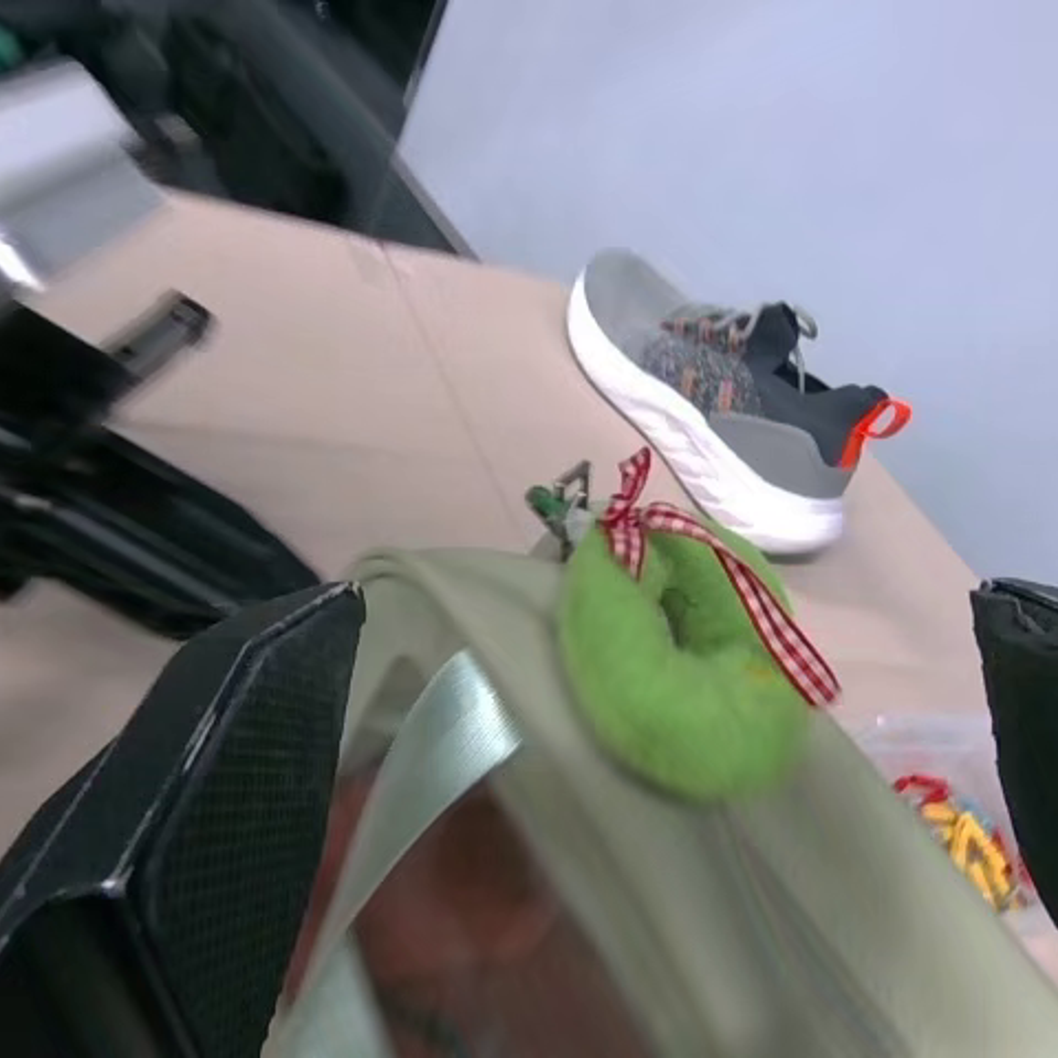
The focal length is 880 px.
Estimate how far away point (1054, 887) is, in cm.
8.2
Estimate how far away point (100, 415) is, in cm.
17.5
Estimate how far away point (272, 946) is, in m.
0.074
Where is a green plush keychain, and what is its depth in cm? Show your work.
Location: (679, 660)
Endpoints: (573, 550), (793, 751)
Apparent span = √((793 - 573)² + (751 - 550)²) = 298 px
True span ≈ 6.0 cm
Distance from the camera = focal length × true span / apparent span = 880 × 6.0 / 298 = 17.7 cm
